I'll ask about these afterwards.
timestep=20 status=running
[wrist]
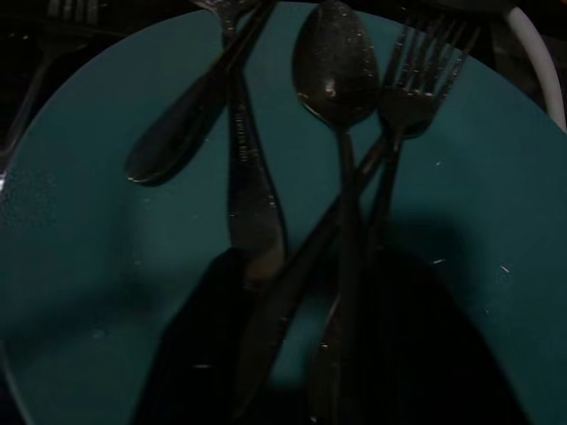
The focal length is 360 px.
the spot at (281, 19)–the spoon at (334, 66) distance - 38 mm
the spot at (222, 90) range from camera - 152 mm
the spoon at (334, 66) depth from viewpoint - 156 mm
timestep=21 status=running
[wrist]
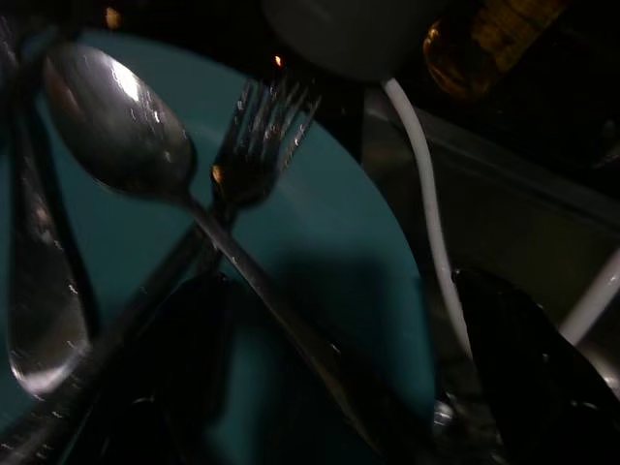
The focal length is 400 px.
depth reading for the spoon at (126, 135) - 131 mm
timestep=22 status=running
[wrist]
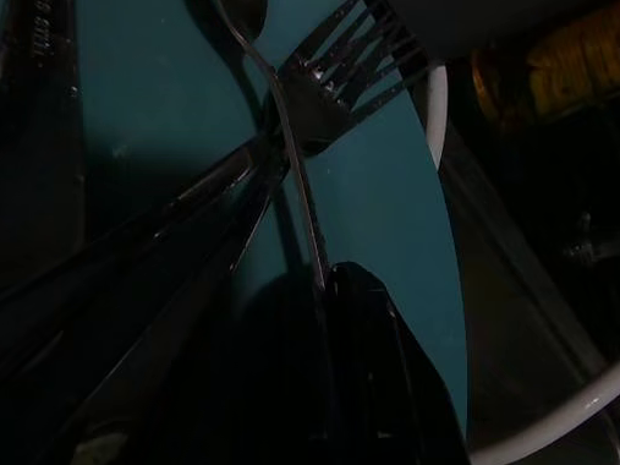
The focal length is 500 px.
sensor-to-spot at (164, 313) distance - 80 mm
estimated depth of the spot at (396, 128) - 158 mm
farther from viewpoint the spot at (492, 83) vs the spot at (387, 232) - the spot at (492, 83)
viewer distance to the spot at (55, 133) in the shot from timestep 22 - 85 mm
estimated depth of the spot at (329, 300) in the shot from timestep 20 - 109 mm
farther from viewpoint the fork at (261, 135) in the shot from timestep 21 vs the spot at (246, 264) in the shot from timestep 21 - the fork at (261, 135) in the shot from timestep 21
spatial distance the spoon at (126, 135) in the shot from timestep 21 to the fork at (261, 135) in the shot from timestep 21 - 52 mm
